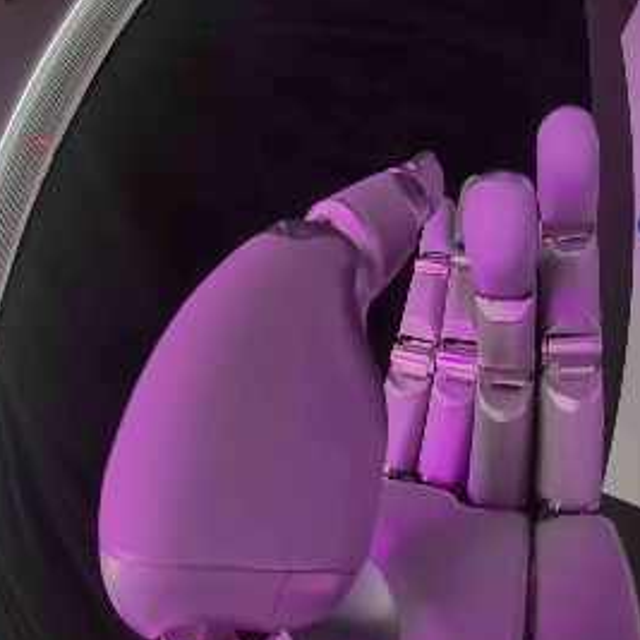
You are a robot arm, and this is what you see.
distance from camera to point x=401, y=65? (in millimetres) 632 mm or so.
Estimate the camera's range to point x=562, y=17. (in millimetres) Approximately 524 mm.
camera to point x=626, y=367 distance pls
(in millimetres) 185 mm, roughly.
